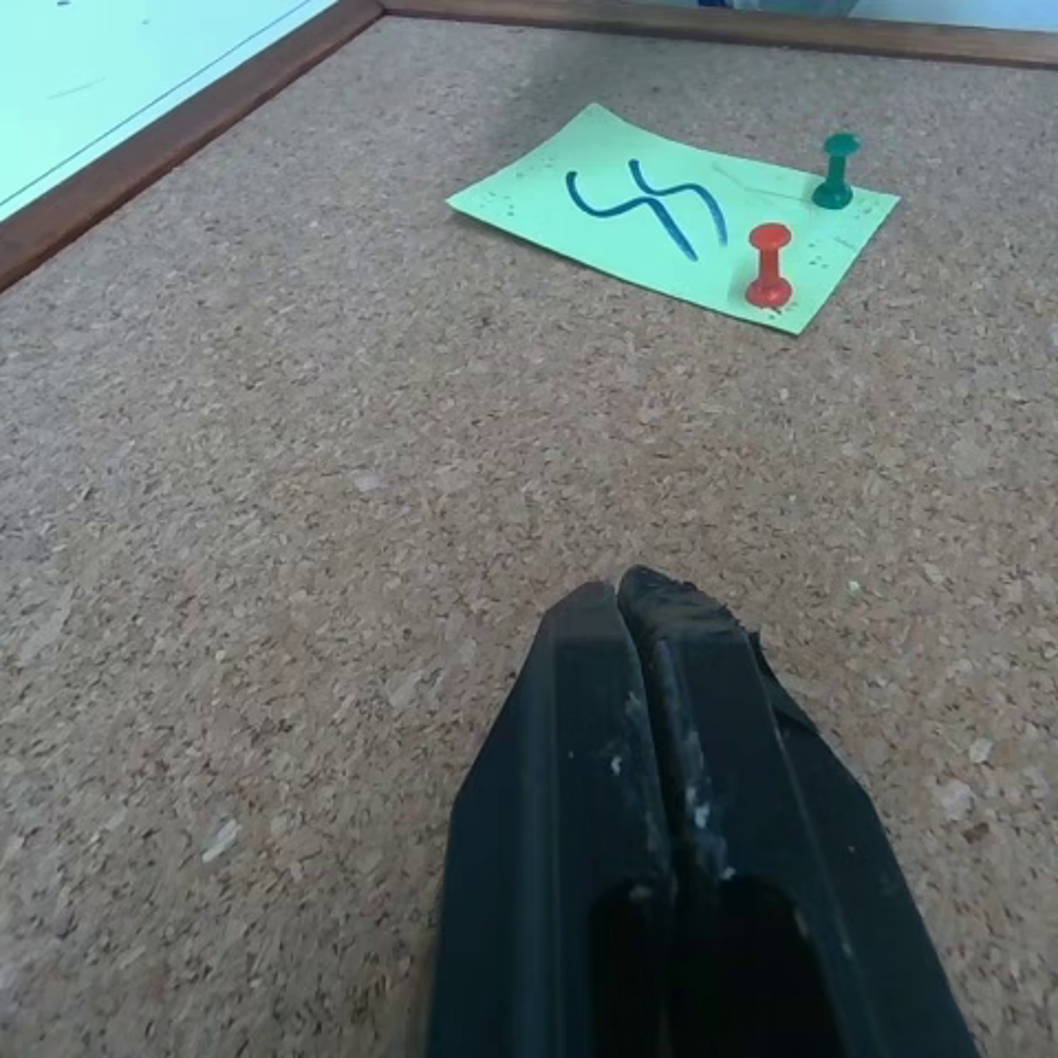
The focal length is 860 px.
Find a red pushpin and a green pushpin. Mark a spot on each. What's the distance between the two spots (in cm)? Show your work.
Red pushpin: at (772, 267), depth ~ 14.5 cm
Green pushpin: at (836, 168), depth ~ 16.6 cm
Difference across the image ~ 3.2 cm
Depth difference = 16.6 - 14.5 = 2.1 cm
Total distance = sqrt(difference across the image**2 + depth difference**2) = sqrt(3.2**2 + 2.1**2) = 3.8 cm
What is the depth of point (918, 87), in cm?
20.2
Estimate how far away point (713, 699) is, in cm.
7.0
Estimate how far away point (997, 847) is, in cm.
8.7
